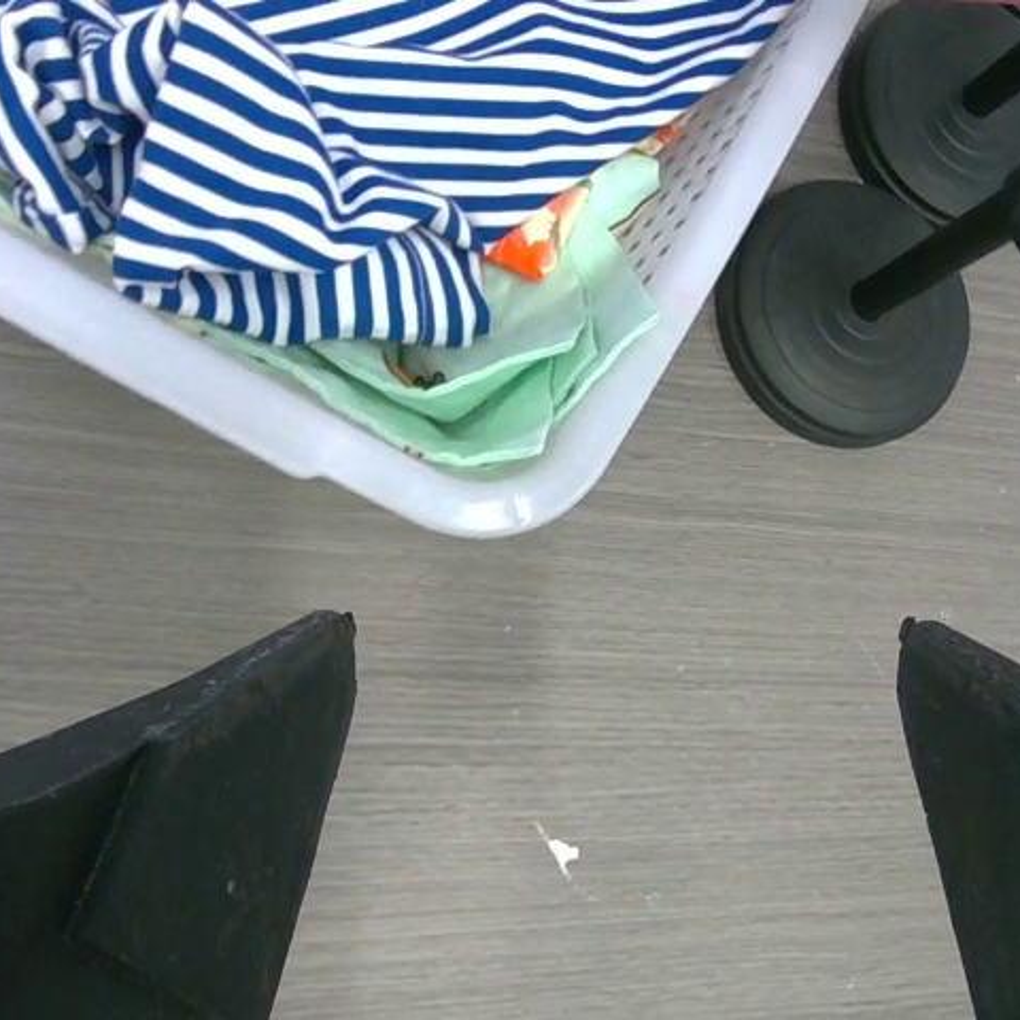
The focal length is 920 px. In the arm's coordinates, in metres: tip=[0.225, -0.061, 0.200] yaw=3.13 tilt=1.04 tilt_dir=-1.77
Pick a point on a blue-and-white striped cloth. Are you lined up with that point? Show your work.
Blue-and-white striped cloth: pixel (304, 147)
Going straight down, the gripper lands at: (468, 636)
Error right in the image ≈ -0.058 m
Error up in the image ≈ 0.118 m
Image right, in the arm's axes = (cos(yaw), sin(yaw)) = (cos(3.13), sin(3.13)) = (-1.000, 0.012)
Image up, in the arm's axes = (-sin(yaw), cos(yaw)) = (-0.012, -1.000)
Move = error right · image right + error up · image up = -0.058 · (-1.000, 0.012) + 0.118 · (-0.012, -1.000) = (0.057, -0.119) m
Target = tip + move = (0.225, -0.061) + (0.057, -0.119) = (0.282, -0.180) m
Length of the move = √(0.057² + (-0.119)²) = 0.132 m
Lined up (within 0.02 m)? 0.132 ≥ 0.02, so no
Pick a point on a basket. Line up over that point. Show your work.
Basket: pixel (41, 287)
Going straight down, the gripper lands at: (468, 636)
Error right in the image ≈ -0.112 m
Error up in the image ≈ 0.077 m
Image right, in the arm's axes = (cos(yaw), sin(yaw)) = (cos(3.13), sin(3.13)) = (-1.000, 0.012)
Image up, in the arm's axes = (-sin(yaw), cos(yaw)) = (-0.012, -1.000)
Move = error right · image right + error up · image up = -0.112 · (-1.000, 0.012) + 0.077 · (-0.012, -1.000) = (0.111, -0.078) m
Target = tip + move = (0.225, -0.061) + (0.111, -0.078) = (0.336, -0.139) m
Length of the move = √(0.111² + (-0.078)²) = 0.136 m
Lined up before moving (within 0.02 m)? 0.136 ≥ 0.02, so no
